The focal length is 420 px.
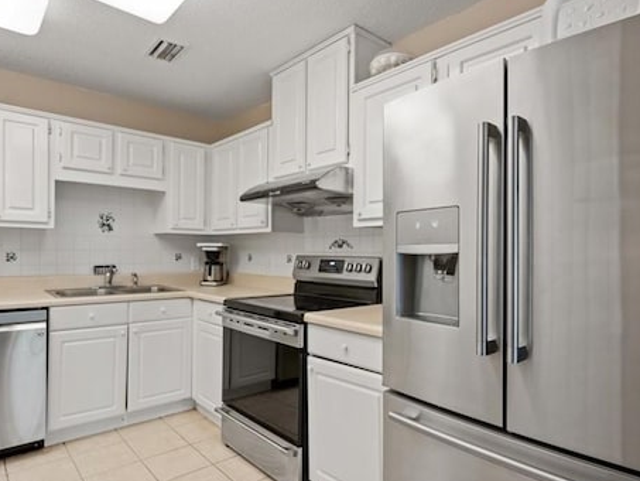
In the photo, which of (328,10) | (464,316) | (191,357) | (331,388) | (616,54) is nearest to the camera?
(616,54)

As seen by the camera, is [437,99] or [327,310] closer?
[437,99]

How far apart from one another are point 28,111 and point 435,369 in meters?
2.98

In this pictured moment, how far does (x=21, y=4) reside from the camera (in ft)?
6.21

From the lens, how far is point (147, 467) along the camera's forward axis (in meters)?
2.20

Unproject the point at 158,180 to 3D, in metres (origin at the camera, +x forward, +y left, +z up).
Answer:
(3.33, 1.31, 0.48)

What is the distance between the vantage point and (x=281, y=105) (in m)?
2.83

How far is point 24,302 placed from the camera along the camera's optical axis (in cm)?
233

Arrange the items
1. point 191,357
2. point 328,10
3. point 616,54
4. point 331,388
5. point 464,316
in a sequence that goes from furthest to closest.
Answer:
point 191,357, point 328,10, point 331,388, point 464,316, point 616,54

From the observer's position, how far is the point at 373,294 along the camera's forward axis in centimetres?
239

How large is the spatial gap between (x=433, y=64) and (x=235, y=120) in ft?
7.61

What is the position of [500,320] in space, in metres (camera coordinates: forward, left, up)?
(1.13, -0.48, -0.22)

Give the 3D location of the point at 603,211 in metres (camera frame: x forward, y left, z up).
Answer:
(0.99, -0.65, 0.06)

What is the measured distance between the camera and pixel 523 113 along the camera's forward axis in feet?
3.71

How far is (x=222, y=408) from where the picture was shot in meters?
2.50

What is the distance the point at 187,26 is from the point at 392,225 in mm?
1758

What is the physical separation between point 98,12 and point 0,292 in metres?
1.92

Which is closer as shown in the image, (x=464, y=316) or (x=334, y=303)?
(x=464, y=316)

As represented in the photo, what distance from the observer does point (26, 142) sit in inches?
107

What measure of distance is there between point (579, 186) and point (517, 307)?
1.07ft

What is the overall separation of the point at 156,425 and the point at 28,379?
2.81 ft

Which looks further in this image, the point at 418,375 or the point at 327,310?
the point at 327,310

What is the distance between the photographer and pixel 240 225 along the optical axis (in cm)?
324
